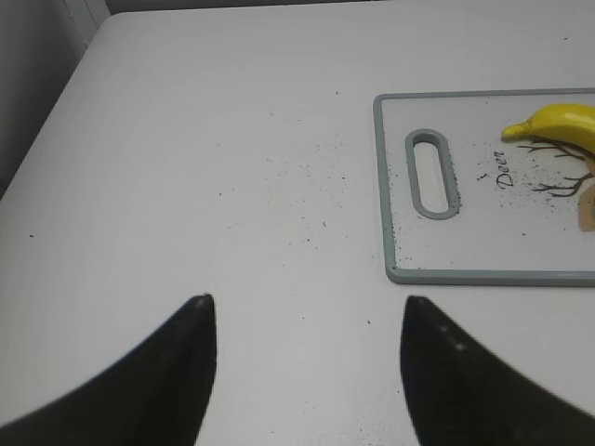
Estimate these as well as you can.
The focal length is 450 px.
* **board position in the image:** (390, 186)
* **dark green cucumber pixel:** not in this picture
